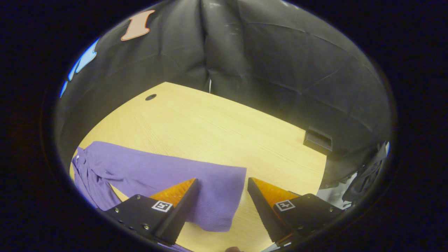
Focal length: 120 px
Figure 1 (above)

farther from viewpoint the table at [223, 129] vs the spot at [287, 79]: the spot at [287, 79]
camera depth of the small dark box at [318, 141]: 17.7 cm
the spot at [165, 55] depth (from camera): 38.8 cm
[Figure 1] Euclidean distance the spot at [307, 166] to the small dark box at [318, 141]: 7.0 cm
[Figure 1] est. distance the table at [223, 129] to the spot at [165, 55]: 53.8 cm
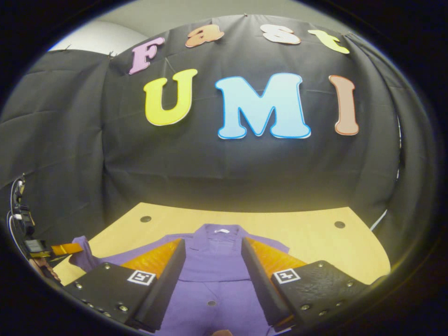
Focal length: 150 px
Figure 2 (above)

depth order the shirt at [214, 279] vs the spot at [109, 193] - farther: the spot at [109, 193]
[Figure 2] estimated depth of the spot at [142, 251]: 34.5 cm
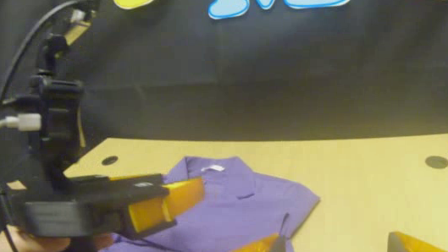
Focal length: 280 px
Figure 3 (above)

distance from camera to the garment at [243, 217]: 39.3 cm
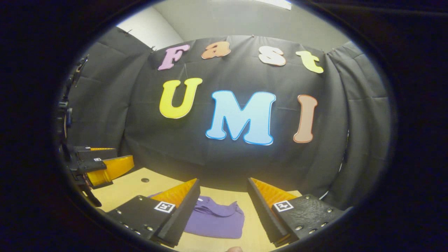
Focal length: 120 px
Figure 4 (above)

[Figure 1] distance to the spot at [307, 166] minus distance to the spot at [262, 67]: -24.6 cm
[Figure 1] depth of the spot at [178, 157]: 17.6 cm
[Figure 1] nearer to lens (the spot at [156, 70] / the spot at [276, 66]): the spot at [276, 66]
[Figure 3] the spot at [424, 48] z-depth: 45.1 cm
